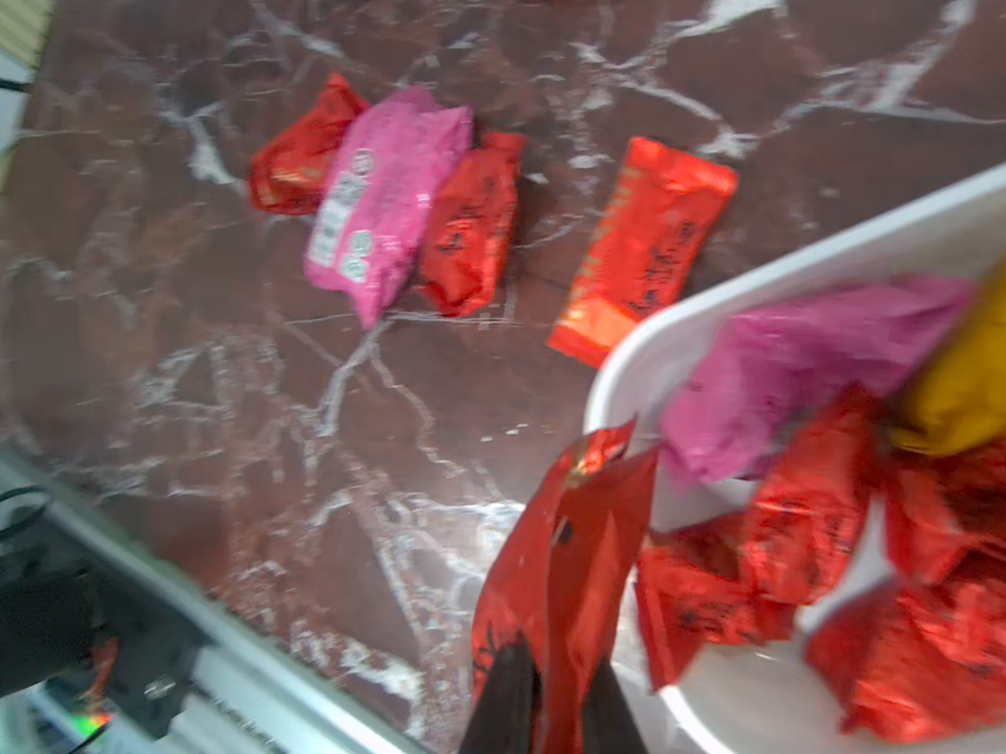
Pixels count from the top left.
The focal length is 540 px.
Query: Turning the image 90 degrees clockwise, in which half would the shallow white plastic storage box near (753, 704) land, top or bottom?
(1) bottom (2) top
Result: 1
Query: Say someone nudges the shallow white plastic storage box near (753, 704) straight away from the middle of the picture. Would it slide right or left?
(1) right (2) left
Result: 1
Query: If the image were flipped top to bottom before planning, on which side, left or right, would the red tea bag near (673, 191) appear?
(1) right (2) left
Result: 1
